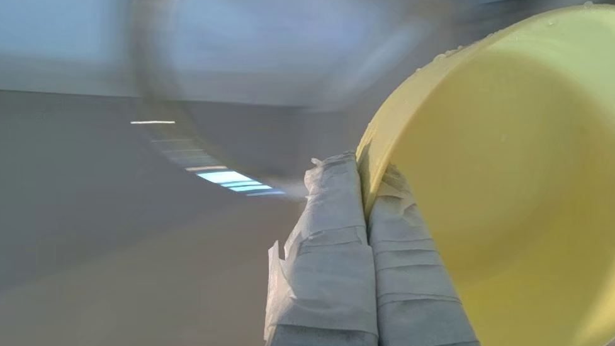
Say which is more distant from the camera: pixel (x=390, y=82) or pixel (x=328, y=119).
pixel (x=328, y=119)
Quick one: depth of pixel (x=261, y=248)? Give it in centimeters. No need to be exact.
~65 centimeters
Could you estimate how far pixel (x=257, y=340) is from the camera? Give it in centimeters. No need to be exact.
~61 centimeters
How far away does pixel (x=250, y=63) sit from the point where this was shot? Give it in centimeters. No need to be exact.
~56 centimeters
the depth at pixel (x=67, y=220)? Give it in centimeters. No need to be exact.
~57 centimeters
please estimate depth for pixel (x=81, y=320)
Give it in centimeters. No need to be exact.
~54 centimeters
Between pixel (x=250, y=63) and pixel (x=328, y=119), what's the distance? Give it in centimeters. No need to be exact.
~19 centimeters
